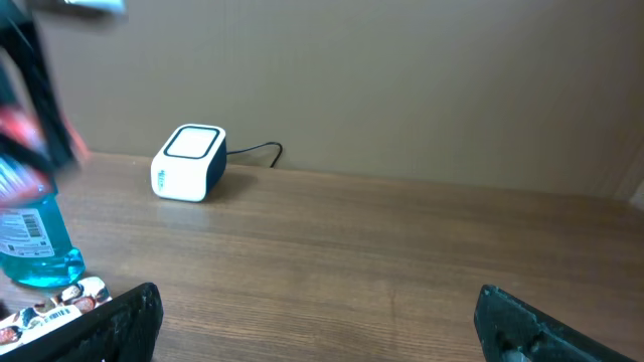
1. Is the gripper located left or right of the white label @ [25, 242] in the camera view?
Right
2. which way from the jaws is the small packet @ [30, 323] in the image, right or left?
Left
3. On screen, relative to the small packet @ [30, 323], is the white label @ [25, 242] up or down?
Up
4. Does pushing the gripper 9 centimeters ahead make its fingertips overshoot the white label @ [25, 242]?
No
